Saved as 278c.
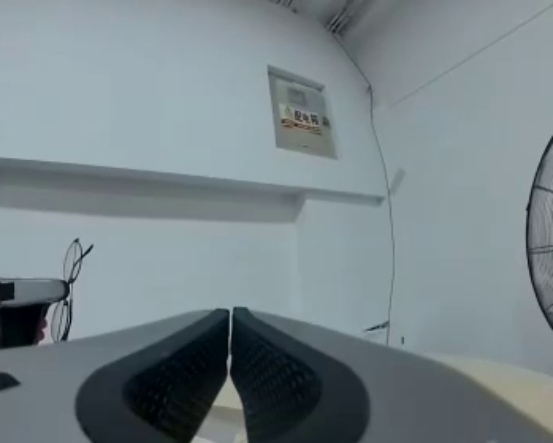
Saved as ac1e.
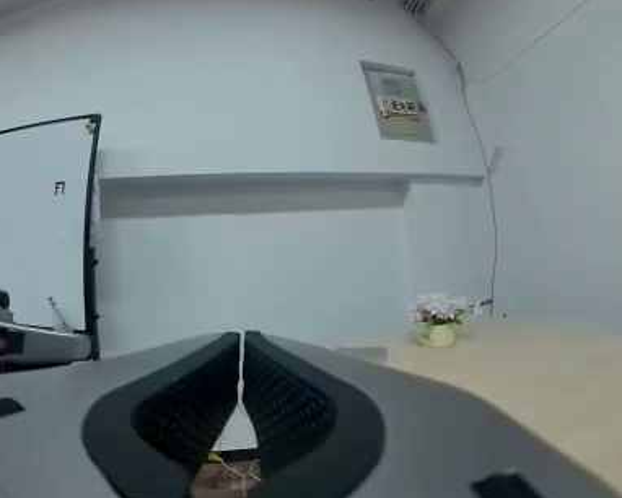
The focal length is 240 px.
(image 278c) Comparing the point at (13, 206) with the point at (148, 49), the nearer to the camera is the point at (13, 206).
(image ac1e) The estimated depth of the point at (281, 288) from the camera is 122.6 centimetres.
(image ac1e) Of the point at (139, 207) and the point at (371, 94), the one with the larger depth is the point at (371, 94).
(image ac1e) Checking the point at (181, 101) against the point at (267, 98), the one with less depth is the point at (181, 101).
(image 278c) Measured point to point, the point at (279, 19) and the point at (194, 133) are 130.0 centimetres apart.
